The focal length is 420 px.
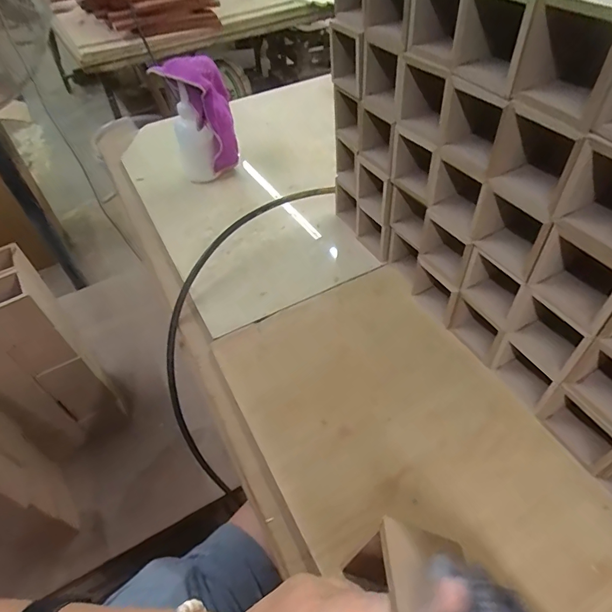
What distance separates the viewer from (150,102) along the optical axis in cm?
234.2

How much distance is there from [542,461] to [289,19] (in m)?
1.503

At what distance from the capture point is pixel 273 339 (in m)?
0.469

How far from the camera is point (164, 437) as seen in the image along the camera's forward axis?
2.198 feet

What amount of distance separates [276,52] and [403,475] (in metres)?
2.748

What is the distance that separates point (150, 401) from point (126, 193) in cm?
36.2

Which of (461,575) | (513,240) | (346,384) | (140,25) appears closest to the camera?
(461,575)

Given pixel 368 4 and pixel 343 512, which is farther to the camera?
pixel 368 4

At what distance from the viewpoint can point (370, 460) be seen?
0.364 m

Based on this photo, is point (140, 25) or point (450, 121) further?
point (140, 25)

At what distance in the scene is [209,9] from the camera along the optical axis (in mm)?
1330

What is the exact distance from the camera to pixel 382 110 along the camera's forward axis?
428mm

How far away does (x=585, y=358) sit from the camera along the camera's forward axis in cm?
31.2

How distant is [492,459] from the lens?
36.3 cm

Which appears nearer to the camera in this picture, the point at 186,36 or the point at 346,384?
the point at 346,384

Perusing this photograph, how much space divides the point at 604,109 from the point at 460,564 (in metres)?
0.273

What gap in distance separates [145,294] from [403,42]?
2.281 ft

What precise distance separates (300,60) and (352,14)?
2.310 meters

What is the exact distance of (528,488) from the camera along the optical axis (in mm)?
347

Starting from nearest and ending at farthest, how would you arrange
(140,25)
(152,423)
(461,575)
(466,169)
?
(461,575), (466,169), (152,423), (140,25)

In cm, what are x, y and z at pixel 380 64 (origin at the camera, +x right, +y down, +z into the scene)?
(7.1, -23.0, 40.1)

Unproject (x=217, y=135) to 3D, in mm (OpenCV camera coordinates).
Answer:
(-135, -262, 646)

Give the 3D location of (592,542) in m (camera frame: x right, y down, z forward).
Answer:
(0.217, 0.179, 0.319)
